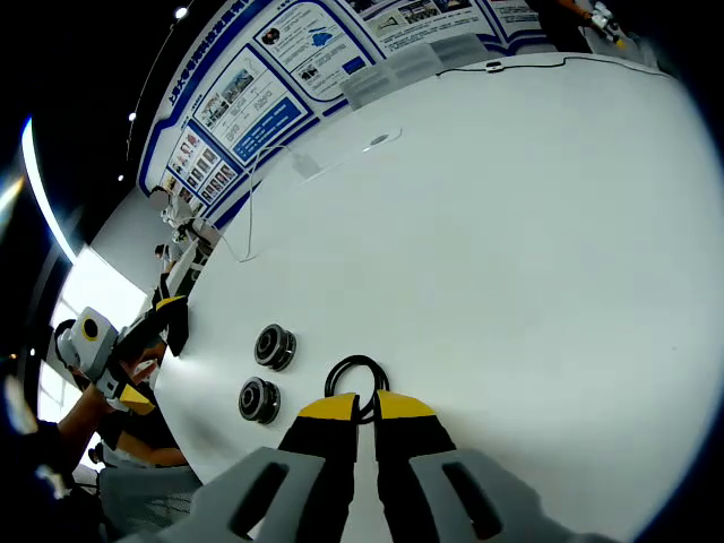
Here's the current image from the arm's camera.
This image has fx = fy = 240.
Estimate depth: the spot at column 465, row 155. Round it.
Roughly 9 inches from the viewpoint.
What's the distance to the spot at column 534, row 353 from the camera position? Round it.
Close to 4 inches.
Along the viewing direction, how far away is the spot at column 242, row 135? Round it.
I'd say 76 inches.
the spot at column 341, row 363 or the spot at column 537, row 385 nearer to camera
That's the spot at column 537, row 385.
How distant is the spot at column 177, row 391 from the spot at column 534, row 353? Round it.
approx 21 inches
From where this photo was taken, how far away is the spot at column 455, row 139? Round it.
I'd say 10 inches.
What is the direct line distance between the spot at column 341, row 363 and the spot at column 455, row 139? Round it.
About 12 inches apart.
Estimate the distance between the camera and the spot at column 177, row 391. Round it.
Depth: 13 inches.
